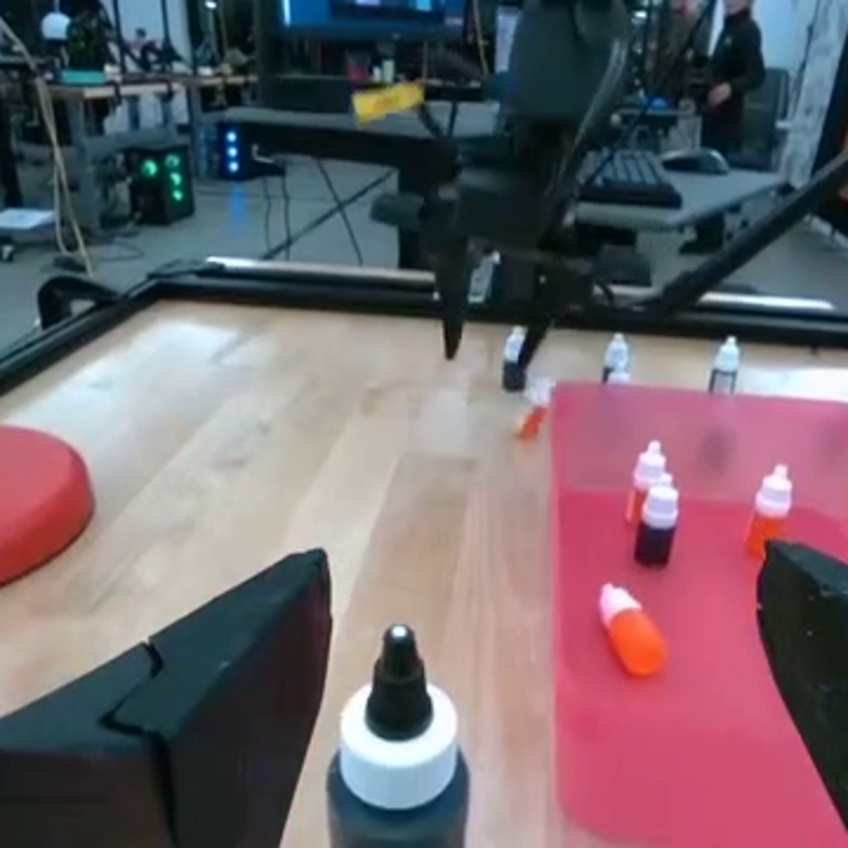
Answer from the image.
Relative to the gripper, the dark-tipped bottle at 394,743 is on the left.
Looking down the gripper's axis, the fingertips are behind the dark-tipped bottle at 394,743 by 4.4 cm.
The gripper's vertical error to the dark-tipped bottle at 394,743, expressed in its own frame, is 7.1 cm down.
